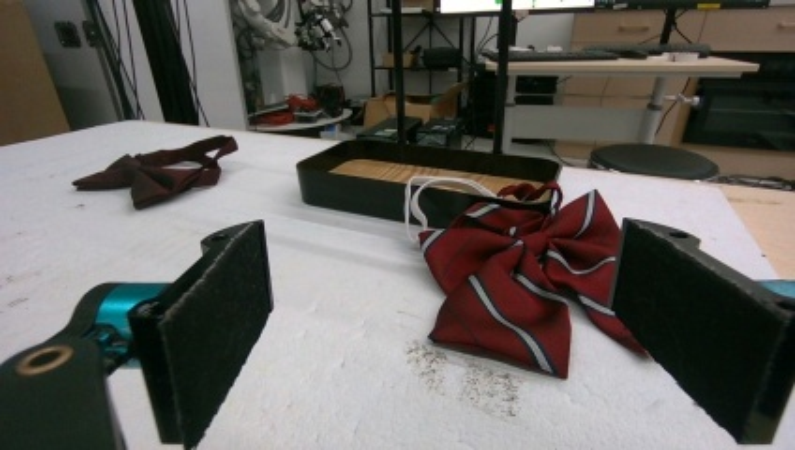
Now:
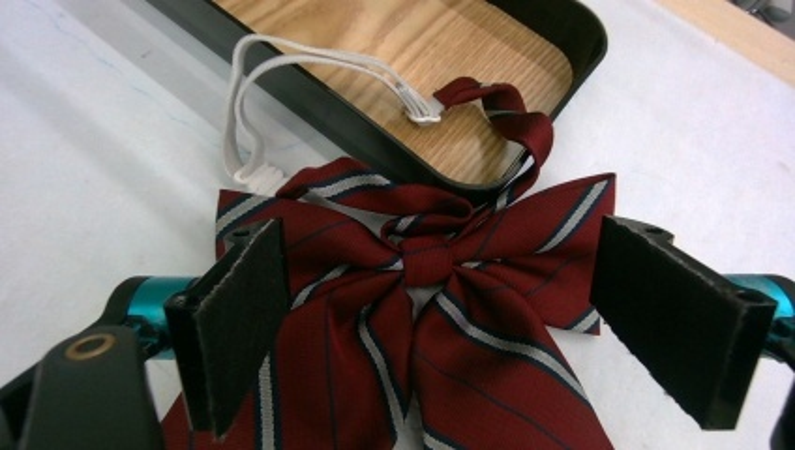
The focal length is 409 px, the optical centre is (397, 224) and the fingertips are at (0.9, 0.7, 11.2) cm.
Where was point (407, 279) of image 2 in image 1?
[528, 248]
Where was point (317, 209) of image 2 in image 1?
[469, 229]
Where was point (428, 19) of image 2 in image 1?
[470, 176]
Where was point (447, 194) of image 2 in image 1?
[527, 211]
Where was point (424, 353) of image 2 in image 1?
[556, 275]
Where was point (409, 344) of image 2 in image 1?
[546, 276]
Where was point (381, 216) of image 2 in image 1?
[502, 227]
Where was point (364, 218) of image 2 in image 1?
[494, 228]
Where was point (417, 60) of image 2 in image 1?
[478, 181]
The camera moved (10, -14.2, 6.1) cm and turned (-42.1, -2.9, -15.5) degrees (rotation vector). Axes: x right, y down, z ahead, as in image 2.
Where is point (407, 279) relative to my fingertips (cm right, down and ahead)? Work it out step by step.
Match in image 1: (528, 248)
Lens distortion: small
Without the rotation = (528, 248) rotated by (42.1, 2.9, 15.5) degrees = (620, -48)
Disparity in y = -48 − 279 = -327 px
Pixels from centre = -48 − 224 = -272 px
Depth = (focal length × move down − pixels from centre × move ahead) / disparity = (409 × (-14.2) − (-272) × 6.1) / (-327) = (-5807.8 − (-1659.2)) / (-327) = -4148.6 / (-327) = 12.7 cm
Right of the camera = (x − centre x) × depth / focal length = (407 − 397) × 12.7 / 409 = 0.3 cm
Down from the camera = (y − centre y) × depth / focal length = (279 − 224) × 12.7 / 409 = 1.7 cm
Offset = (right, down, depth) − fingertips = (0.3, 1.7, 12.7) − (0.9, 0.7, 11.2) = (-0.6, 1.0, 1.5) cm
Between the fingers? maybe
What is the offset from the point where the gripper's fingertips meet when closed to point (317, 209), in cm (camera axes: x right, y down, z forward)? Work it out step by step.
Match in image 1: (469, 229)
Lens distortion: small
Without the rotation = (469, 229) rotated by (42.1, 2.9, 15.5) degrees = (562, -100)
Disparity in y = -100 − 209 = -309 px
Pixels from centre = -100 − 224 = -324 px
Depth = (focal length × move down − pixels from centre × move ahead) / disparity = (409 × (-14.2) − (-324) × 6.1) / (-309) = (-5807.8 − (-1976.4)) / (-309) = -3831.4 / (-309) = 12.4 cm
Right of the camera = (x − centre x) × depth / focal length = (317 − 397) × 12.4 / 409 = -2.4 cm
Down from the camera = (y − centre y) × depth / focal length = (209 − 224) × 12.4 / 409 = -0.5 cm
Offset = (right, down, depth) − fingertips = (-2.4, -0.5, 12.4) − (0.9, 0.7, 11.2) = (-3.3, -1.2, 1.2) cm
Between the fingers? maybe
